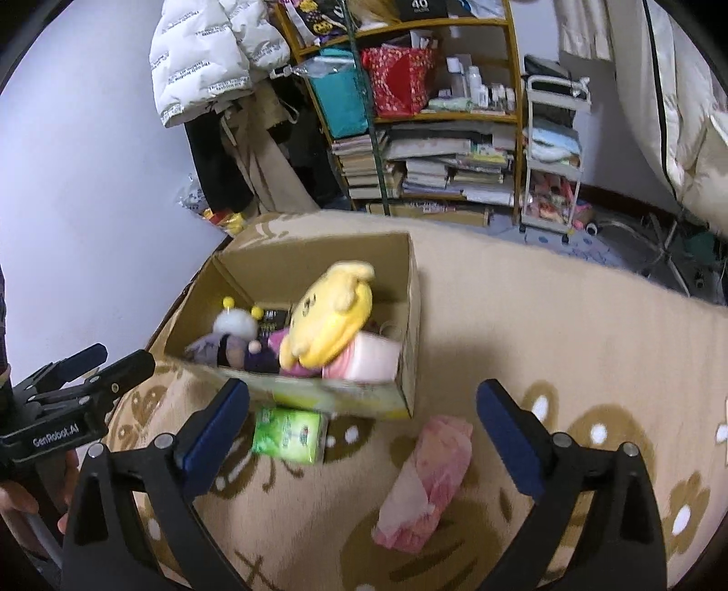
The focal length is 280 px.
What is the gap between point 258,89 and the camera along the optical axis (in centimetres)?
75.5

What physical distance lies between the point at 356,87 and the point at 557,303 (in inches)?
31.94

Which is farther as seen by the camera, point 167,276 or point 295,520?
point 167,276

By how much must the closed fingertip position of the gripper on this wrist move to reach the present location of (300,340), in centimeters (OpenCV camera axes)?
(-5.0, -0.6, 8.4)

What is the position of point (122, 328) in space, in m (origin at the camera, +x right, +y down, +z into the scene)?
(-1.049, 0.119, 0.882)

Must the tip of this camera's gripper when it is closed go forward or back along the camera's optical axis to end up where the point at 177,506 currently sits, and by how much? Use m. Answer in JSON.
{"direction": "back", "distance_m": 0.089}

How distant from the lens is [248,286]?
1.169ft

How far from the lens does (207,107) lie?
60.7cm

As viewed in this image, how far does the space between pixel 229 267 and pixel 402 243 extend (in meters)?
0.22

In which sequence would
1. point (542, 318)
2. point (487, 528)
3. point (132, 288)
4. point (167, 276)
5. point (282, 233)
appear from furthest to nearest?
point (167, 276)
point (132, 288)
point (282, 233)
point (542, 318)
point (487, 528)

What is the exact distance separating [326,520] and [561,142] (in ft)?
3.39

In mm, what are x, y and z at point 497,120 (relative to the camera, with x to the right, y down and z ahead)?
(433, -583, 690)

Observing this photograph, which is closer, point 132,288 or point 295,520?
point 295,520

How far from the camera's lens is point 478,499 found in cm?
19.1

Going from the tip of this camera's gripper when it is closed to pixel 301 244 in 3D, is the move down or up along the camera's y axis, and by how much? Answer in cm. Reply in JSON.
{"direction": "up", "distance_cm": 9.5}

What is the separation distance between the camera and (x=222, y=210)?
997mm

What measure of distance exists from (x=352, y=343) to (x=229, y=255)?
7.88 inches

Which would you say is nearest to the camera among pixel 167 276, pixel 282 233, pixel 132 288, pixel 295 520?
pixel 295 520

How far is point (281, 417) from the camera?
26.1 centimetres

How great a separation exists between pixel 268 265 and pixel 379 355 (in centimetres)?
18.1

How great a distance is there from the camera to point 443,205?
1.01m

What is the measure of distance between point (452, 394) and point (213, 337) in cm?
25.1

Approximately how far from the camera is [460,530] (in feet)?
0.58

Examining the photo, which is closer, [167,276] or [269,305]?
[269,305]

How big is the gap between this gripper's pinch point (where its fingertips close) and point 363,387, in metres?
0.05

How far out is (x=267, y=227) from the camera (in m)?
0.56

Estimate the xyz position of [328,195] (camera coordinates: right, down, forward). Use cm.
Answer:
(-15.5, -47.6, 118.9)
